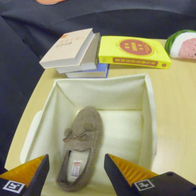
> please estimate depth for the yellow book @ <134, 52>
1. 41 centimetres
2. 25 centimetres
1.
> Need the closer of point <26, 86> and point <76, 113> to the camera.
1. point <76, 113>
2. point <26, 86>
1.
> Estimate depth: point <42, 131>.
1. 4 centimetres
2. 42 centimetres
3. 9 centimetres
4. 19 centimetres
4.
